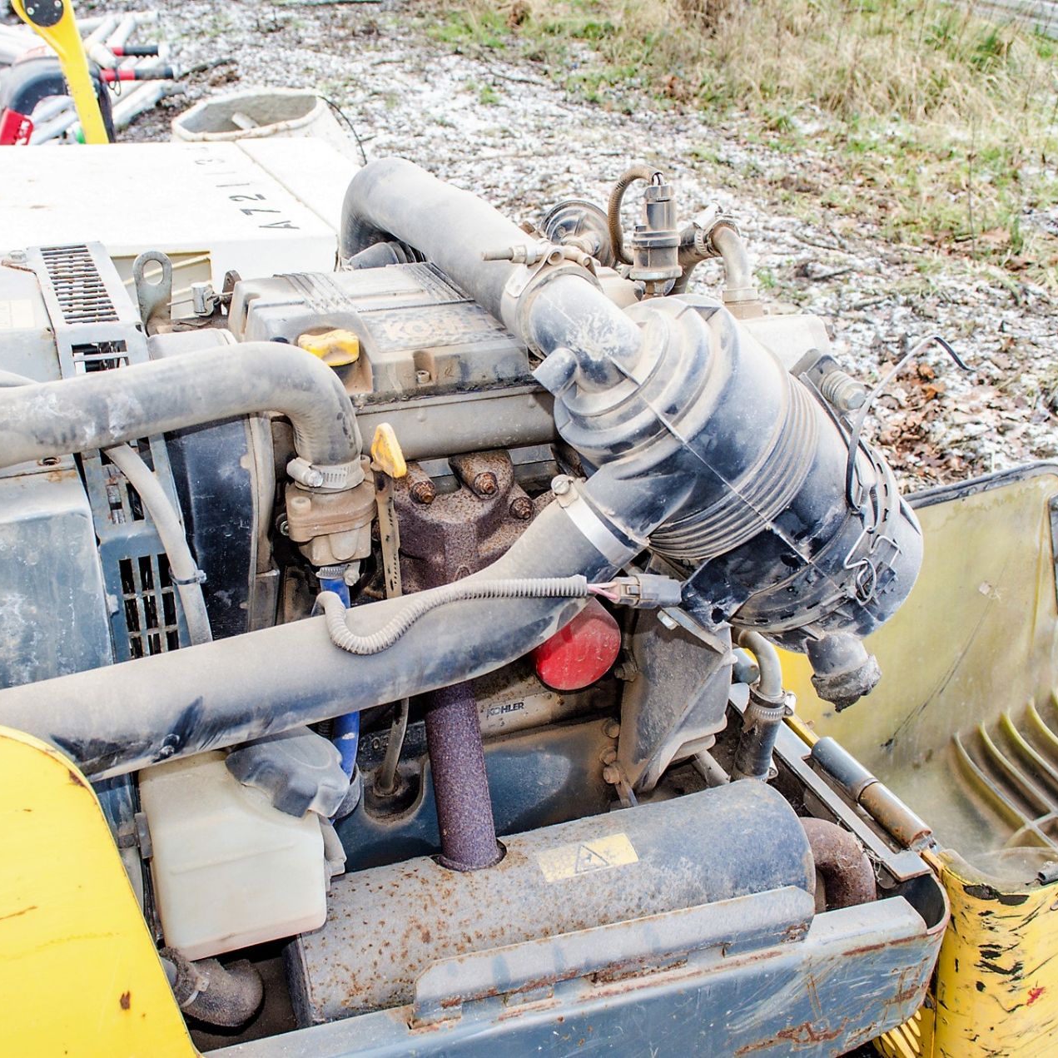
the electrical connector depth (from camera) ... 3.8 feet
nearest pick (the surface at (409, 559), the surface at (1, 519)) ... The surface at (1, 519)
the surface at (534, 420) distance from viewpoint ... 4.2 feet
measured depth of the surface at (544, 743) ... 4.7 feet
